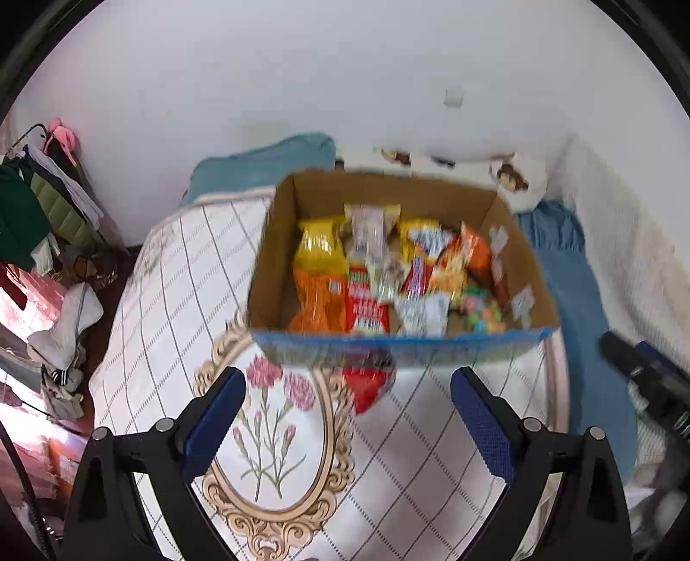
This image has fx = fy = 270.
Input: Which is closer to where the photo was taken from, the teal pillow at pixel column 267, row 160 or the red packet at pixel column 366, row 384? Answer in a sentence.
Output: The red packet is nearer.
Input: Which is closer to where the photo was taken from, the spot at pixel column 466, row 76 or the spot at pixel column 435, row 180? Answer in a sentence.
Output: The spot at pixel column 435, row 180 is nearer.
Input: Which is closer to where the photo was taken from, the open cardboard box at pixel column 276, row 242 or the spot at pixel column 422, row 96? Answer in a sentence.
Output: The open cardboard box at pixel column 276, row 242 is nearer.
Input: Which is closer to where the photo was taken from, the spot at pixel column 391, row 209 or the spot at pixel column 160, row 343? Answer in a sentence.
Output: The spot at pixel column 160, row 343 is nearer.
